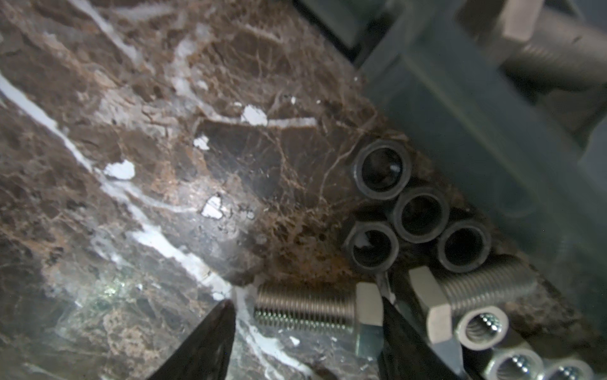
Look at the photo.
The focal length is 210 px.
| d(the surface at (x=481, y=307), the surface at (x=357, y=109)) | 3 inches |
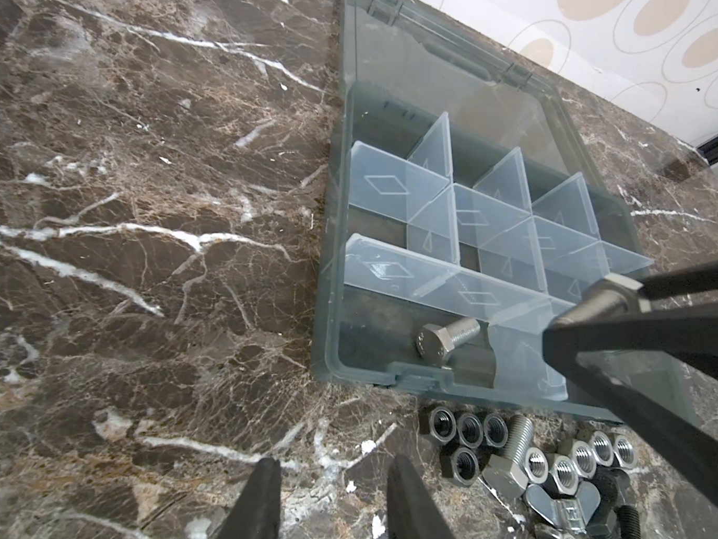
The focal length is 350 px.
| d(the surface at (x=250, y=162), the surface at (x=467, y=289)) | 7 inches |
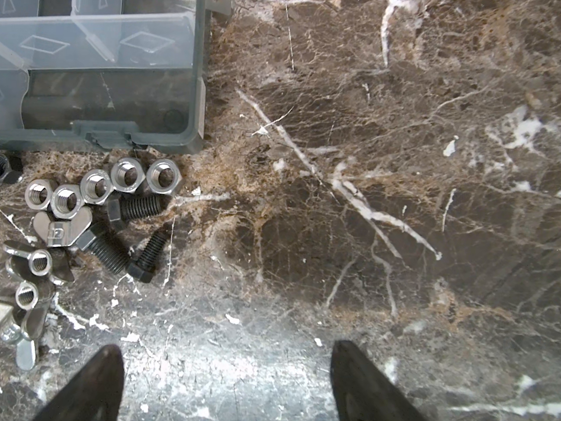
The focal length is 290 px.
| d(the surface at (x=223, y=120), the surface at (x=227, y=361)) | 6 inches |
